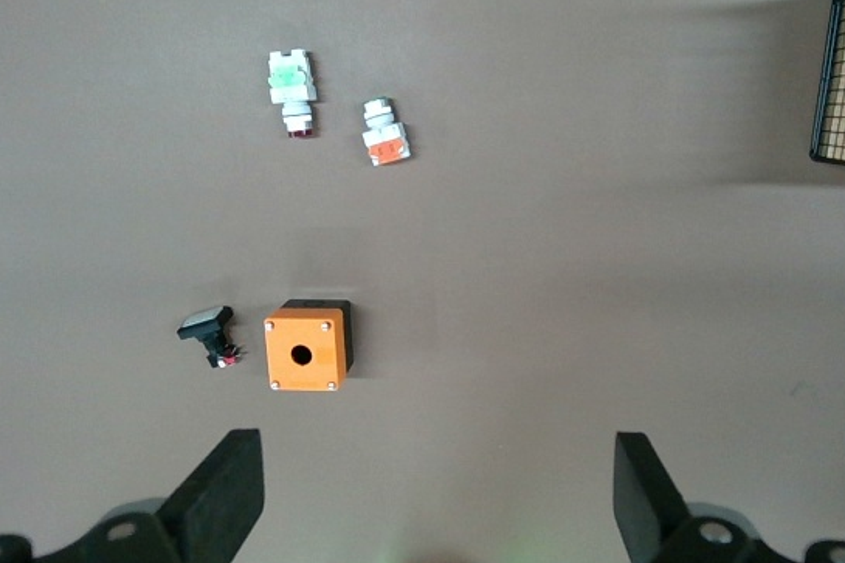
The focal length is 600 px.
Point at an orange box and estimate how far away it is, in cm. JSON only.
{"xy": [307, 334], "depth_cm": 59.7}
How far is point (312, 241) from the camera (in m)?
0.64
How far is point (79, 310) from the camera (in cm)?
67.5
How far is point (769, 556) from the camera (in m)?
0.11
